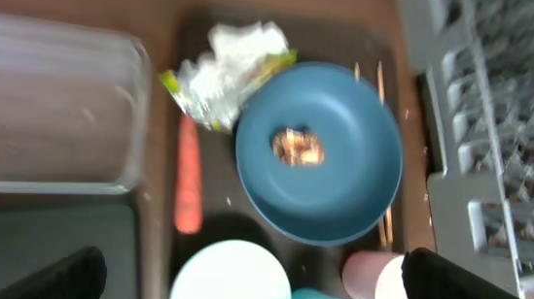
(1) how far from the orange carrot at (189, 201) are the gripper tips right now
Solution: 24.7 cm
(2) Along the gripper's pointing direction, would the bowl at (323, 201) lie beyond a 57 cm advance? True or false?
Solution: false
(3) remaining end effector advance to the brown food scrap at (297, 146)?
Solution: 26.7 cm
(4) need to line the fingers up with the bowl at (323, 201), which way, left or right?
Solution: right
(5) Please say whether the brown food scrap at (297, 146) lies to the right of the robot's hand. True or false?
Solution: true
